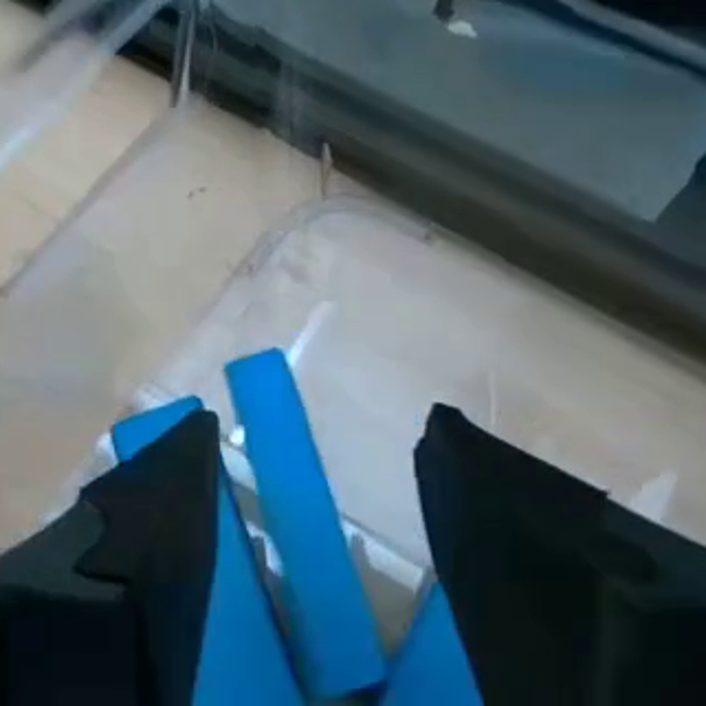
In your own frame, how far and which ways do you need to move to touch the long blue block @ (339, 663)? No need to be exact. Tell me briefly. The fingertips need to go 6 millimeters right, 64 millimeters down and 16 millimeters forward.
